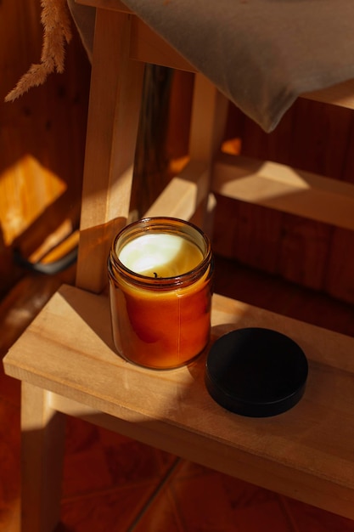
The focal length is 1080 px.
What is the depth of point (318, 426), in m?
0.76
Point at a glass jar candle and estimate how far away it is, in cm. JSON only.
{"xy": [160, 292], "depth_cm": 73.9}
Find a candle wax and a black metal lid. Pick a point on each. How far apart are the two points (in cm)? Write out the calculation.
Candle wax: pixel (160, 255), depth ≈ 78.3 cm
Black metal lid: pixel (256, 372), depth ≈ 77.8 cm
Difference across the image ≈ 10.9 cm
Depth difference = 78.3 − 77.8 = 0.5 cm
Total distance = √(difference across the image² + depth difference²) = √(10.9² + 0.5²) = 10.9 cm
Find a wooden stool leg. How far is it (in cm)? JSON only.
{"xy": [107, 146], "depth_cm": 77.5}
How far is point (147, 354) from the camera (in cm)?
78.2
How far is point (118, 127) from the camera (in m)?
0.77
